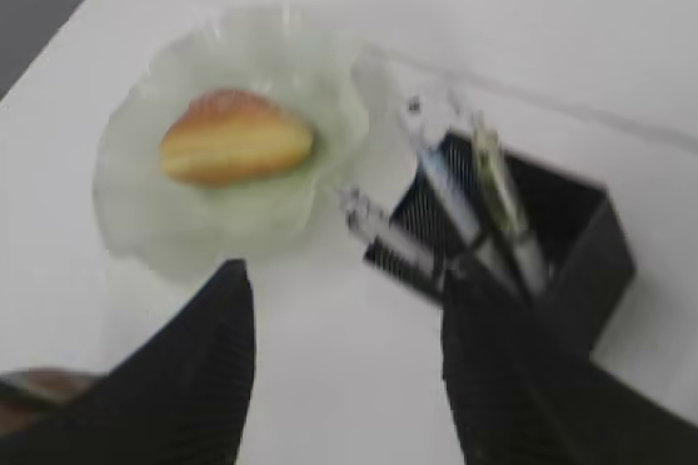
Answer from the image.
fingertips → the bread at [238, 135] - 29 centimeters.
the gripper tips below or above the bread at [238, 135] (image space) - Below.
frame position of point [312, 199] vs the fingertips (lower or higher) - Higher.
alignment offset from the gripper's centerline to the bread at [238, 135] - 6 centimeters left, 8 centimeters down.
